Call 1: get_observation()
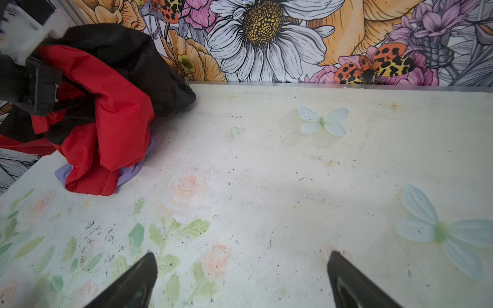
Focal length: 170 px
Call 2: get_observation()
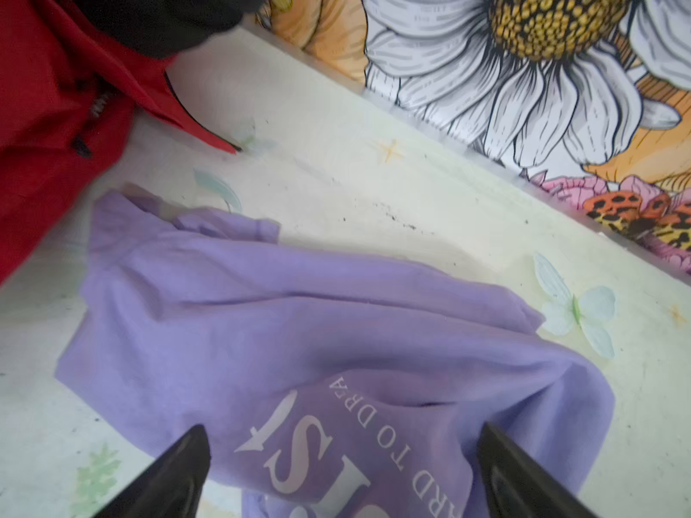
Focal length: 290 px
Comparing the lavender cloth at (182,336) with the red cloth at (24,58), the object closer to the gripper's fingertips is the lavender cloth.
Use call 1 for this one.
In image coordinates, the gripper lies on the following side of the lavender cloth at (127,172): right.
